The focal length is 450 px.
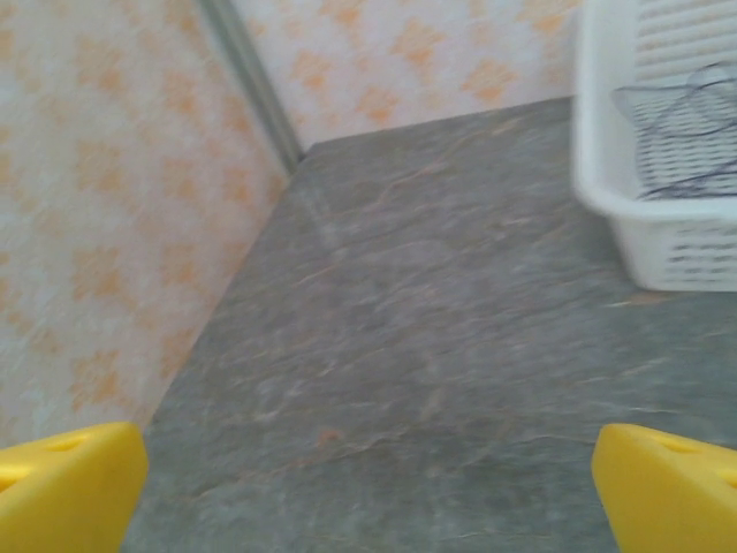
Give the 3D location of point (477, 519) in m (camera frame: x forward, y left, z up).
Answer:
(0.249, -0.063, -0.134)

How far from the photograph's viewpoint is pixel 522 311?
334mm

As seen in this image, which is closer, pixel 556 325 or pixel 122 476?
pixel 122 476

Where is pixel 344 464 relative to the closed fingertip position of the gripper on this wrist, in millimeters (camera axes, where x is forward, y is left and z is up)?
(204, 13, -89)

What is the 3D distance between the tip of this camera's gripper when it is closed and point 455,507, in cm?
19.7

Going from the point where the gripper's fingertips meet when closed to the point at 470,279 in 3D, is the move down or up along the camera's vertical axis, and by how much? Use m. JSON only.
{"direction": "up", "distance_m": 0.033}

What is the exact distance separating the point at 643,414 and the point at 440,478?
0.12m

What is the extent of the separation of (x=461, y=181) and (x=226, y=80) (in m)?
0.33

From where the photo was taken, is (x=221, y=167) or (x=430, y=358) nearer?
(x=430, y=358)

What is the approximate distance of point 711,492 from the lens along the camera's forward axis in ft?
0.21

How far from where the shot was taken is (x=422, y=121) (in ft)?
1.94

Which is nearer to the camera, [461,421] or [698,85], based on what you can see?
[461,421]

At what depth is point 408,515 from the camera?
0.26 meters

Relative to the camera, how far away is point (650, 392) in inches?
10.44

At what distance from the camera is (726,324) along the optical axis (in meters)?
0.28

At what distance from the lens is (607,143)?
0.32 metres

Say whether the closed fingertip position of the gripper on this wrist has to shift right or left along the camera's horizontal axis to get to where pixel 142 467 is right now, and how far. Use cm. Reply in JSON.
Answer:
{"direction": "left", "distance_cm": 4.8}

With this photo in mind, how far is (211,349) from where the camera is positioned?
420mm

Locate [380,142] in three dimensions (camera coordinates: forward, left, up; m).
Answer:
(0.591, -0.023, 0.177)

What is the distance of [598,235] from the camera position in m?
0.36

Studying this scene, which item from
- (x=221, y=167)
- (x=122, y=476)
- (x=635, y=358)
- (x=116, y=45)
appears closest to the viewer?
(x=122, y=476)

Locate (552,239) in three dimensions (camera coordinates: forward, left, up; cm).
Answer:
(37.4, -15.7, 3.2)

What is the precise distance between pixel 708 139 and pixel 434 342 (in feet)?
0.97

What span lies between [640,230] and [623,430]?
0.698 feet

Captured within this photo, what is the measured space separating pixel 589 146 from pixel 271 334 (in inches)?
11.42

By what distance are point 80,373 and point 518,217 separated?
0.40 m

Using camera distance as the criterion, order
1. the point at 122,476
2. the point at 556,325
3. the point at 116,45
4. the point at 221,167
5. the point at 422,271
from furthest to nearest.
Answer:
the point at 221,167 → the point at 116,45 → the point at 422,271 → the point at 556,325 → the point at 122,476
